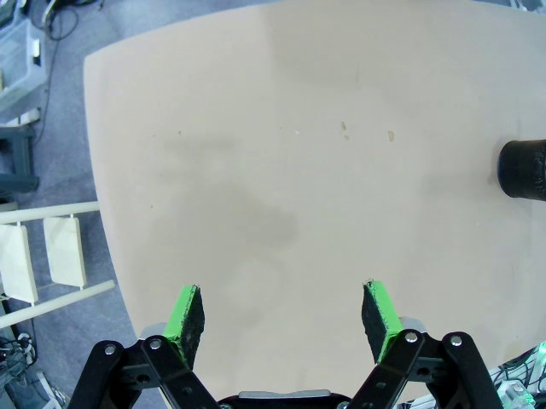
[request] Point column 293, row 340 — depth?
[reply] approx. 37.7 centimeters
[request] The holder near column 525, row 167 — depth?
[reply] approx. 28.5 centimeters
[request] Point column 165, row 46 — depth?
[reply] approx. 33.1 centimeters
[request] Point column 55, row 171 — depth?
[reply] approx. 119.8 centimeters
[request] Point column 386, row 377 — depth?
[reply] approx. 7.9 centimeters
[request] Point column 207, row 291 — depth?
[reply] approx. 37.0 centimeters
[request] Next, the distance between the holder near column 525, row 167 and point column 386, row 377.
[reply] approx. 35.6 centimeters
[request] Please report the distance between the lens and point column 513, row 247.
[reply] approx. 35.4 centimeters
